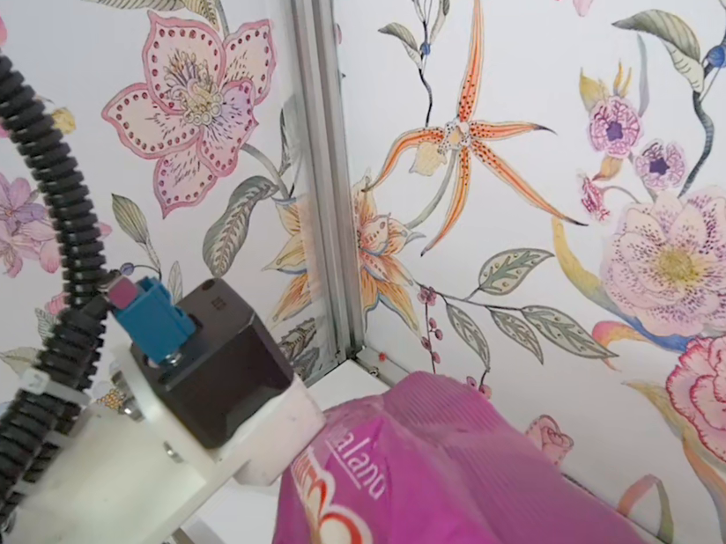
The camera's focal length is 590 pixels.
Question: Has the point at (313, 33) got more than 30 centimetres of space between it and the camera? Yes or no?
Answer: Yes

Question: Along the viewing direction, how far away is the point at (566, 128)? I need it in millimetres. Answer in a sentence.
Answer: The camera sees the point at (566, 128) at a depth of 440 millimetres.

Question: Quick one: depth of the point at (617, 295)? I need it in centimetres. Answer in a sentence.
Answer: The depth of the point at (617, 295) is 45.9 centimetres.

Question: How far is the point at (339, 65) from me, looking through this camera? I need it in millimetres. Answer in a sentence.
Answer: Measured from the camera, the point at (339, 65) is 589 millimetres away.

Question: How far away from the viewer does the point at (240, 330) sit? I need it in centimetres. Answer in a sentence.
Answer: The point at (240, 330) is at a depth of 15.1 centimetres.

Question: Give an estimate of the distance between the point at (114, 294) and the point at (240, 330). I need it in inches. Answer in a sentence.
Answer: Between the point at (114, 294) and the point at (240, 330), the distance is 1.2 inches.

